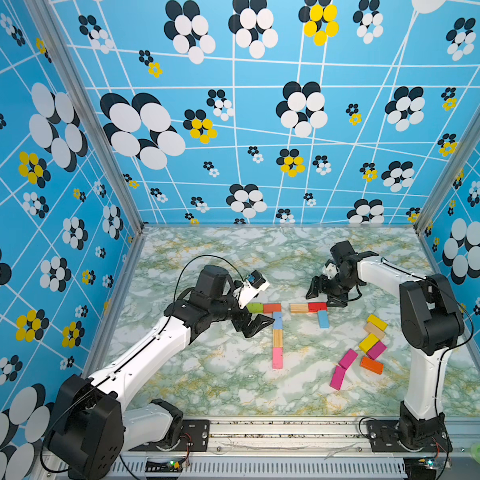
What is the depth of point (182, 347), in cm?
56.5
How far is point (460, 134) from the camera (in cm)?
95.5
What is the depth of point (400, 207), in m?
1.196
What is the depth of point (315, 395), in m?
0.816
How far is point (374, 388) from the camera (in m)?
0.828
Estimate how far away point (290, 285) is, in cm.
104.3
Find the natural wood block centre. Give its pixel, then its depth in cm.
(296, 308), 98.1 cm
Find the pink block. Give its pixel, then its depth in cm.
(277, 353), 88.5 cm
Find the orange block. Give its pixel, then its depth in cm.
(378, 367), 86.3 cm
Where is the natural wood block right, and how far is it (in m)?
(376, 331), 0.919 m
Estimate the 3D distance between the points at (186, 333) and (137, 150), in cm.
72.2
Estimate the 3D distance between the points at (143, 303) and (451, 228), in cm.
112.9
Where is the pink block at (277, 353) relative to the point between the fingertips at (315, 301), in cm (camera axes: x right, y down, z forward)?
-13.4, 13.9, -9.8
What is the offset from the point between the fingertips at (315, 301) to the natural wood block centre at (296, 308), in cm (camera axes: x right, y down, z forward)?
-6.6, 2.1, -0.2
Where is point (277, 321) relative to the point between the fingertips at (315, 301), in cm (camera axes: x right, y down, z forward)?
-12.9, 5.8, -3.5
